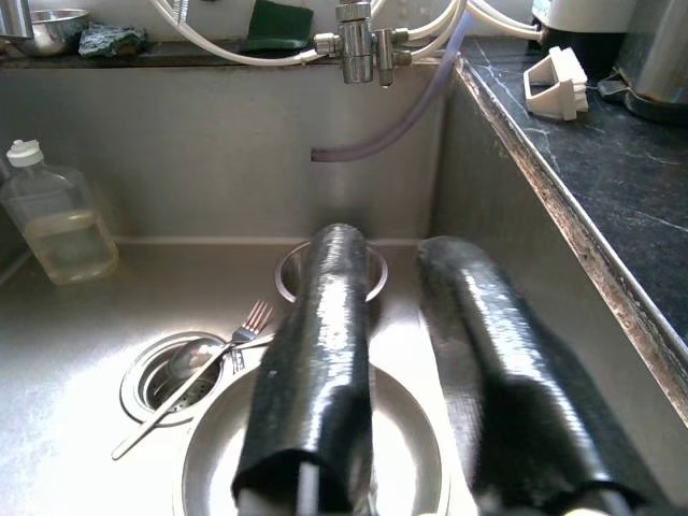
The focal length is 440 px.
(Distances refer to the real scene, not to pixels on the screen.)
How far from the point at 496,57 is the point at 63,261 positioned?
0.505 meters

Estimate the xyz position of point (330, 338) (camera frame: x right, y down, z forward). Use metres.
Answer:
(-0.002, 0.013, 0.062)

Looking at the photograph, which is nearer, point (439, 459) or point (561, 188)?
point (561, 188)

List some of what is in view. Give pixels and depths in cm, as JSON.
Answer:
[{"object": "small bowl", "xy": [288, 273], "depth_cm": 47.6}]

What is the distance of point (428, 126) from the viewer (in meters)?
0.449

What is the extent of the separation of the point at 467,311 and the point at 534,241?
15.2 cm

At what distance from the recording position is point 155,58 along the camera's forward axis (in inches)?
17.06

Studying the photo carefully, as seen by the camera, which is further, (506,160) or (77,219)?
(77,219)

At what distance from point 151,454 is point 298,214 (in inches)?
11.72

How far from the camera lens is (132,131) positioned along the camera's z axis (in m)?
0.476

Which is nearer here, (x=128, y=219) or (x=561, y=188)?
(x=561, y=188)

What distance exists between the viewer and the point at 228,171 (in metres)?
0.500

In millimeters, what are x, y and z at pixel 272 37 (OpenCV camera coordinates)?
(-73, -215, 430)

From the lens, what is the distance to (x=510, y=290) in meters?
0.072

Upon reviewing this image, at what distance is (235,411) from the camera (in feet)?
1.109

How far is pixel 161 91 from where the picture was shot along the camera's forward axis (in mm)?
449

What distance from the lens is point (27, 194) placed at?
44.2cm

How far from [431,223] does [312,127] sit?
170 mm
